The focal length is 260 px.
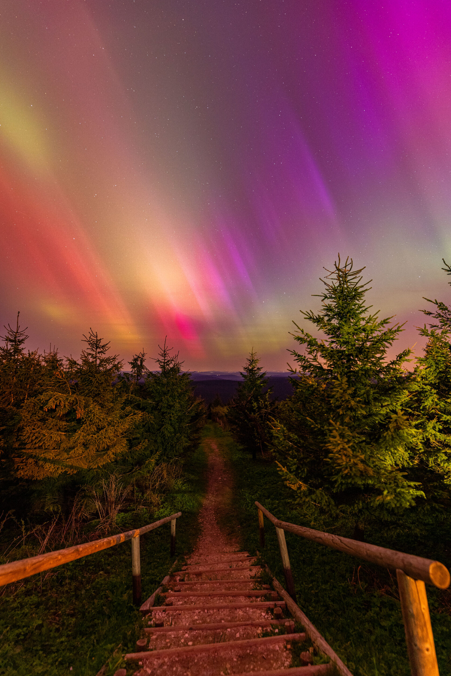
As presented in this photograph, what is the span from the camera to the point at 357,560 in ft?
20.9

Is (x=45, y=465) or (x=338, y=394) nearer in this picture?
(x=338, y=394)

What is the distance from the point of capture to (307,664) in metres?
2.89

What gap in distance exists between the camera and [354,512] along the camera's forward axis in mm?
5739

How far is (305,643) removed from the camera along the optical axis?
317 centimetres

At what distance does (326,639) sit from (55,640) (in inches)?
161

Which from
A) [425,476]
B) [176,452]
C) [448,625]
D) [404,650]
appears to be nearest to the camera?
[404,650]

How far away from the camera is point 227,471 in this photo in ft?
61.0

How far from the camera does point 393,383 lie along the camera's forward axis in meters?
6.19

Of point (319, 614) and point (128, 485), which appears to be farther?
point (128, 485)

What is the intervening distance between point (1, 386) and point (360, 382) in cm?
1301

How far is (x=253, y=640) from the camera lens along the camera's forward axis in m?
3.15

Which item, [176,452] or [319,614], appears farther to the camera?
[176,452]

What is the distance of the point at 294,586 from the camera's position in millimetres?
5095

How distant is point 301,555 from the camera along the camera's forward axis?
698 centimetres

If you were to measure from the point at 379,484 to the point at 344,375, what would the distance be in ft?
7.43

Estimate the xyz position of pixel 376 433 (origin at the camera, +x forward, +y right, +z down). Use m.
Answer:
(5.95, 3.40, 2.20)

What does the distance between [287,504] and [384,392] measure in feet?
24.6

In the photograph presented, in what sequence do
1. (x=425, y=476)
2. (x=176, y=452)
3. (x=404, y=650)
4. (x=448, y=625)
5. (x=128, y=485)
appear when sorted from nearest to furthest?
(x=404, y=650) → (x=448, y=625) → (x=425, y=476) → (x=128, y=485) → (x=176, y=452)

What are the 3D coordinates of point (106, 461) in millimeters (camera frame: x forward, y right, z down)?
(9179, -4153, 4385)

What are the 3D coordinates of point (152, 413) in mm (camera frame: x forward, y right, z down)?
(14082, -3886, 4183)

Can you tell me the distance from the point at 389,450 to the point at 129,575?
21.6ft

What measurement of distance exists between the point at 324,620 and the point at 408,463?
3.62 meters
